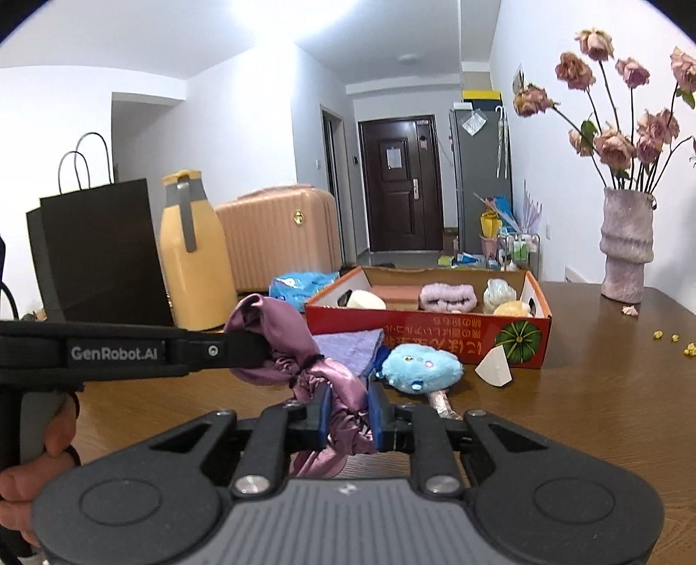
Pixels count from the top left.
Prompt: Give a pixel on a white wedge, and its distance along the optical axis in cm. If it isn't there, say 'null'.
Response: (x=494, y=370), 33.3 centimetres

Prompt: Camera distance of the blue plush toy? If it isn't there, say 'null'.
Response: 32.7 centimetres.

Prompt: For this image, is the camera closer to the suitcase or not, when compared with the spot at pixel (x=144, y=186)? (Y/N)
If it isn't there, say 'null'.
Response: N.

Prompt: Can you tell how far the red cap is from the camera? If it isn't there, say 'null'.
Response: null

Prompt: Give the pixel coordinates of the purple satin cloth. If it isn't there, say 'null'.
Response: (x=305, y=361)

